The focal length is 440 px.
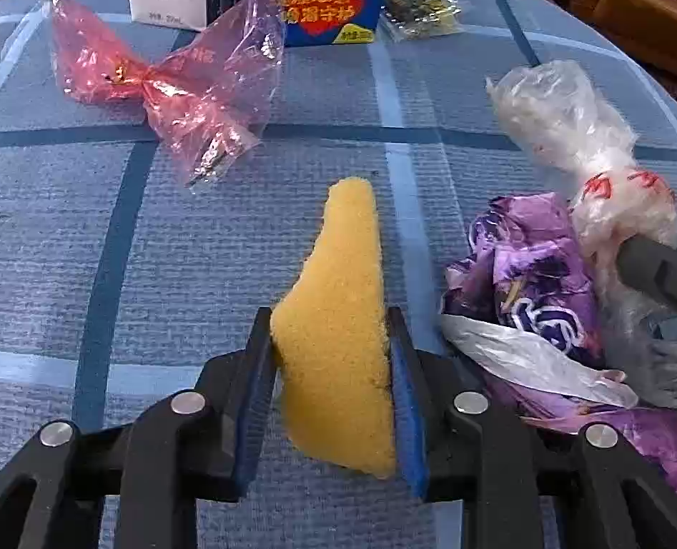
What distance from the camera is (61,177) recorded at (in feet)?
0.495

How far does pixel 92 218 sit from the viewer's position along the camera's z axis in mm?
145

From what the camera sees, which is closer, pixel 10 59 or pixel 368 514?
pixel 368 514

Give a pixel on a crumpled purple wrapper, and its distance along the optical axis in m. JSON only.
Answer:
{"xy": [527, 286], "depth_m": 0.126}

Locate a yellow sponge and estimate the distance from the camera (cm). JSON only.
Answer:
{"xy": [338, 308], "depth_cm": 11.3}

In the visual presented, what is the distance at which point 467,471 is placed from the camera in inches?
2.75

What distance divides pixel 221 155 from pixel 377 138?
0.073 metres

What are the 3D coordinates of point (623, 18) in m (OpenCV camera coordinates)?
(1.231, -1.024, 1.341)

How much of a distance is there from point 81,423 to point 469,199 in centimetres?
16.5

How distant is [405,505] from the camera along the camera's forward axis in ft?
0.382

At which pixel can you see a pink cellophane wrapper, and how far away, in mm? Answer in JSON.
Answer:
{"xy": [177, 79], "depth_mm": 151}

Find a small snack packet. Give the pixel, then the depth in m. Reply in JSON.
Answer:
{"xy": [420, 1], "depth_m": 0.232}

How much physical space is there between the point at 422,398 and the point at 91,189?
0.465 ft

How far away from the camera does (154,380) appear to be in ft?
0.405

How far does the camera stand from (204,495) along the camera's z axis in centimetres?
7.0

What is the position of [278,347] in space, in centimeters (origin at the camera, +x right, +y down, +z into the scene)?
(-1.5, 1.9, 11.0)

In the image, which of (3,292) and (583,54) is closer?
(3,292)

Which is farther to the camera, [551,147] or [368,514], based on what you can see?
[551,147]

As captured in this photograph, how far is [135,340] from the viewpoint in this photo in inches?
5.05

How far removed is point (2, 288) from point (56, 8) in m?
0.123

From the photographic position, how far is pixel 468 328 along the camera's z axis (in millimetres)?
131
